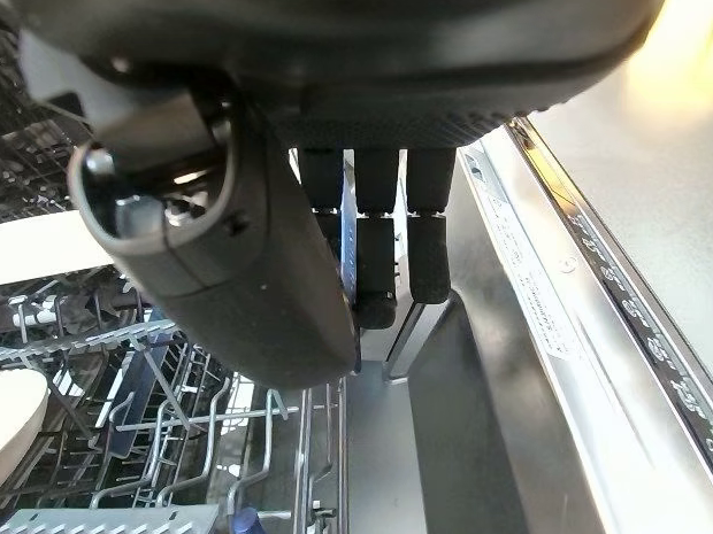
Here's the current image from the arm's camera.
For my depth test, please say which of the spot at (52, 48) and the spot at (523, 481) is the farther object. the spot at (523, 481)
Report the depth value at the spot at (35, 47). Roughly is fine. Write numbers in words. four centimetres
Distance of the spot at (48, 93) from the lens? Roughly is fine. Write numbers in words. four centimetres
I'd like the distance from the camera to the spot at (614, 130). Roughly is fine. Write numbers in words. thirty-one centimetres
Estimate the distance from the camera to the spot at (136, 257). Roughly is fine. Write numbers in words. five centimetres
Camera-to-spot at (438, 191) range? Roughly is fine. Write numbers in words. thirteen centimetres
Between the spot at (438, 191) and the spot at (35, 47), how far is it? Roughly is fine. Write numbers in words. eleven centimetres
